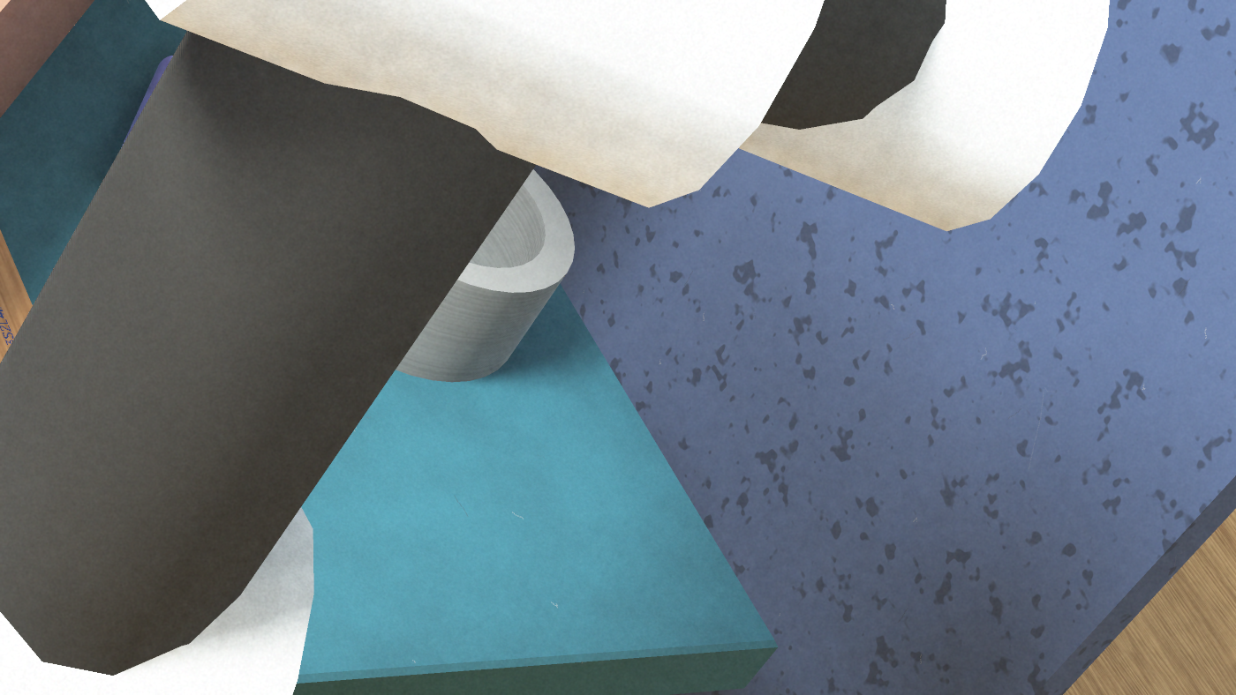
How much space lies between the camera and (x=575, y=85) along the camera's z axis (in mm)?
535

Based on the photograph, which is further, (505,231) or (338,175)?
(505,231)

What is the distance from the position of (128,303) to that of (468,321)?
0.43 metres

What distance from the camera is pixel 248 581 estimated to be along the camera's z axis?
0.67 metres

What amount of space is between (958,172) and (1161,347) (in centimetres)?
37.1

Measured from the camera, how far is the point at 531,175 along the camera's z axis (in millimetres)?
1086

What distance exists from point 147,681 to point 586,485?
0.40 metres

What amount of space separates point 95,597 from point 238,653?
0.151ft

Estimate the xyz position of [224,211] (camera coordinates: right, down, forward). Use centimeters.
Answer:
(-8.0, -2.8, 57.4)

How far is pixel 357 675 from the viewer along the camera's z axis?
35.95 inches

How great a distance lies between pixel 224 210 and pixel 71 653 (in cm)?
13.6

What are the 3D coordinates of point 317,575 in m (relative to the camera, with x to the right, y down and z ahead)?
(-0.100, 0.076, 0.936)

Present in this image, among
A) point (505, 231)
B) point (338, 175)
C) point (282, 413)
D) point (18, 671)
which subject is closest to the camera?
point (338, 175)

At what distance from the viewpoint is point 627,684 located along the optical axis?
1005mm

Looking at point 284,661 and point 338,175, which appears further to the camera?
point 284,661

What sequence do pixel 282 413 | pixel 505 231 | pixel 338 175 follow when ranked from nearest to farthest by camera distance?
pixel 338 175 < pixel 282 413 < pixel 505 231

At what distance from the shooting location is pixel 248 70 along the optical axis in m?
0.56

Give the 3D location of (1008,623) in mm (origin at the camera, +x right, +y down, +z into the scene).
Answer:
(162, 115, 1170)

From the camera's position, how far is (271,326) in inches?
23.12

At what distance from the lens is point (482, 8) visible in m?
0.52

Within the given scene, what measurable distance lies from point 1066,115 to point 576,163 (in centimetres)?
23.6

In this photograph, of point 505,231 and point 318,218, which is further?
point 505,231

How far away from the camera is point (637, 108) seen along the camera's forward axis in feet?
1.77
